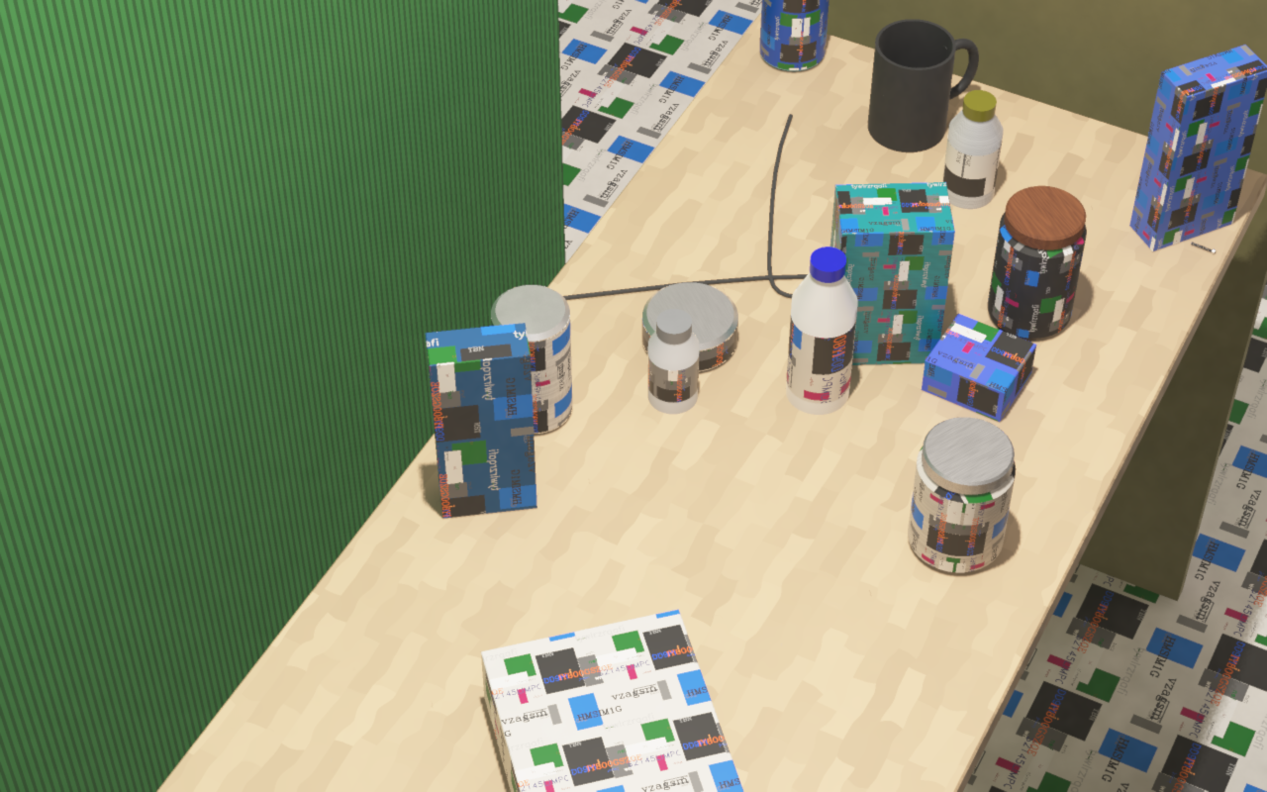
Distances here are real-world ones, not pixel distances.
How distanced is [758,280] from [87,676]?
0.707 meters

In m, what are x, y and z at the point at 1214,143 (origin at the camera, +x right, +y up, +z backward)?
(0.518, 0.226, -2.144)

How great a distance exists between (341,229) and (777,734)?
2.436ft

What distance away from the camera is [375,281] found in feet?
7.975

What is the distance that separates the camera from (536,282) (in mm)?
2829

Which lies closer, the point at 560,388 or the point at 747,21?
the point at 560,388

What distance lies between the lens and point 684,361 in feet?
6.675

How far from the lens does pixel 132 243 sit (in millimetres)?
1985

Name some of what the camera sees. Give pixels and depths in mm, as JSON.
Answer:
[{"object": "jar", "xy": [961, 494], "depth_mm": 1890}]

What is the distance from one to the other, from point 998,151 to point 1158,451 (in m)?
0.647

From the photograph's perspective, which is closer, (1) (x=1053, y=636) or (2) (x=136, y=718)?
(2) (x=136, y=718)

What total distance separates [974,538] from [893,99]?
52.6cm

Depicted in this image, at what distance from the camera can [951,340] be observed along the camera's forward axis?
208.8 centimetres

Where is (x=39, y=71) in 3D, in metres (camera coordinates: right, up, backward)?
(-0.442, 0.241, -1.784)

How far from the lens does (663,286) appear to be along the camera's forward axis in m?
2.182

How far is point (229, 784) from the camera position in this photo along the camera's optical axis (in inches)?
71.73

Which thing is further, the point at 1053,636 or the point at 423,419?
the point at 1053,636

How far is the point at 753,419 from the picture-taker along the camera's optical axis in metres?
2.076
